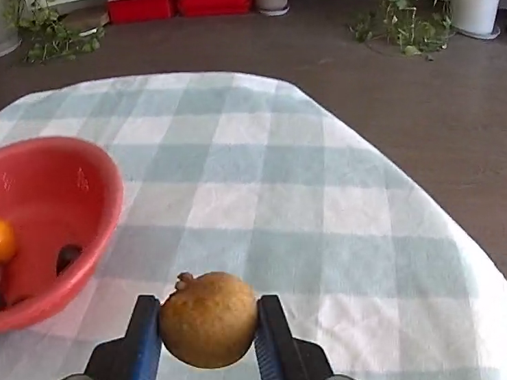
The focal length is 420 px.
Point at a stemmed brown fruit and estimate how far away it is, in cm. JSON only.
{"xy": [208, 319], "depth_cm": 10.6}
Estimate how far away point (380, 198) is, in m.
0.325
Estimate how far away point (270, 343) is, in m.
0.096
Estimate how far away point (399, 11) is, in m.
1.531
